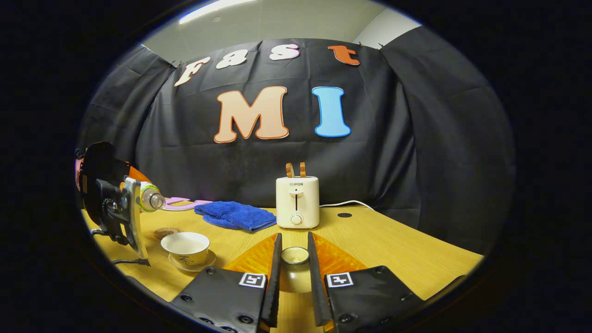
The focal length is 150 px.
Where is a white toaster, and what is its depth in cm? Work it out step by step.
Location: (297, 190)
Edge pixels: (276, 202), (319, 202)
Span in pixels = 319 - 276 = 43 px
True span ~ 13.1 cm
Depth = focal length * true span / span in pixels = 150 * 13.1 / 43 = 45.7 cm
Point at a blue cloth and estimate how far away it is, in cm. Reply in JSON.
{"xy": [227, 214], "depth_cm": 48.3}
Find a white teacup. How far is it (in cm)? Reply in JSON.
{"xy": [186, 245], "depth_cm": 17.4}
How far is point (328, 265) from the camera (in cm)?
8.1
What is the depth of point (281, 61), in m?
0.688
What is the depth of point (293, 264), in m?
0.103
